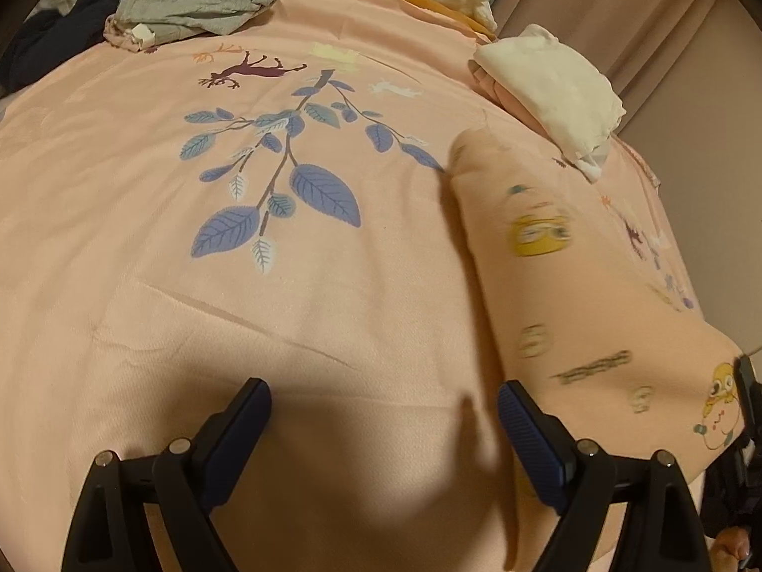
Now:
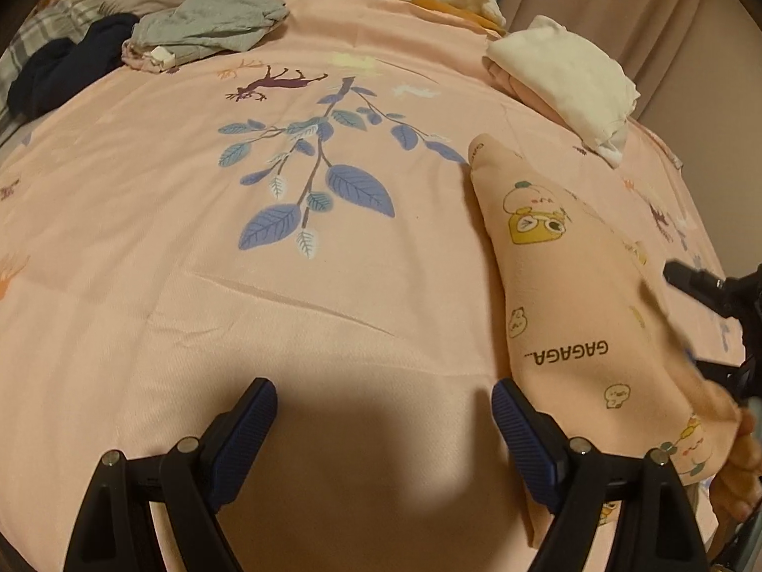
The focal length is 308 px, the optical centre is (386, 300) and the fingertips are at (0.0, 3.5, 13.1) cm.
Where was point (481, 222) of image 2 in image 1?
[460, 235]
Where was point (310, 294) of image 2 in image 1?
[263, 313]
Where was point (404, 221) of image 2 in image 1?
[370, 233]
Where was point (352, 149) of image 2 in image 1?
[321, 147]
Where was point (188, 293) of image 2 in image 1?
[136, 305]
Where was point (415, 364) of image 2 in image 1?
[370, 395]
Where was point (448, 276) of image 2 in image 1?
[414, 296]
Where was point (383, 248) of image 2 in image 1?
[345, 263]
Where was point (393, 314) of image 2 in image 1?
[349, 341]
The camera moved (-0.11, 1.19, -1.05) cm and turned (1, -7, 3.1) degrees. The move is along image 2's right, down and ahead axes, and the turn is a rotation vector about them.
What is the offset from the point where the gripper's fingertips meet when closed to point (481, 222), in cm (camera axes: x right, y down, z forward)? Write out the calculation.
In image 1: (460, 235)
Lens distortion: too large to triangulate
Depth by eye ≈ 19.0 cm
Right of the camera ≈ 6.2 cm
Down from the camera ≈ -5.1 cm
From the fingertips = (right, down, depth) - fingertips = (6.2, -5.1, 19.0) - (0.0, 3.5, 13.1) = (6.2, -8.6, 5.9) cm
Between the fingers? no
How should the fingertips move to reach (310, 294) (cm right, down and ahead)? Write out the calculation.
In image 1: (263, 313)
Lens distortion: small
Corrected for the turn = (263, 313) rotated by (-1, 7, -3.1) degrees = (306, 323)
Shift in y = 323 - 294 = 29 px
Pixels from centre = 323 - 300 = 23 px
Depth = (focal length · move down - pixels from centre · move ahead) / shift = (308 · 1.19 - 23 · (-1.05)) / 29 = (366.52 - (-24.15)) / 29 = 390.67 / 29 = 13.5 cm
Right of the camera = (x - centre x) · depth / focal length = (310 - 386) · 13.5 / 308 = -3.3 cm
Down from the camera = (y - centre y) · depth / focal length = (294 - 300) · 13.5 / 308 = -0.3 cm
From the fingertips = (right, down, depth) - fingertips = (-3.3, -0.3, 13.5) - (0.0, 3.5, 13.1) = (-3.3, -3.8, 0.4) cm
Between the fingers? no
